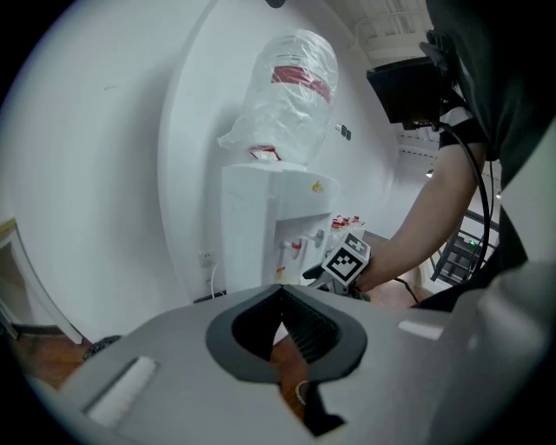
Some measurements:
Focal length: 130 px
Distance (the spot at pixel column 307, row 148, the spot at pixel column 339, row 173) (centimeters) ... 110.8
3D dist the spot at pixel column 173, row 149 to the spot at pixel column 340, row 242 (centimeters) ... 64.2
range the spot at pixel column 347, row 322 to the spot at pixel column 302, row 328 (centimeters) ... 3.8
the spot at pixel column 307, row 148 depth estimate (centimeters) ... 35.3
camera-to-spot at pixel column 340, row 242 distance (centimeters) ... 23.9
the spot at pixel column 302, row 328 depth (centimeters) ... 7.7
depth to the spot at pixel column 347, row 322 (centimeters) ... 5.3
farthest of the spot at pixel column 353, row 182 and the spot at pixel column 173, row 149 ... spot at pixel column 353, row 182
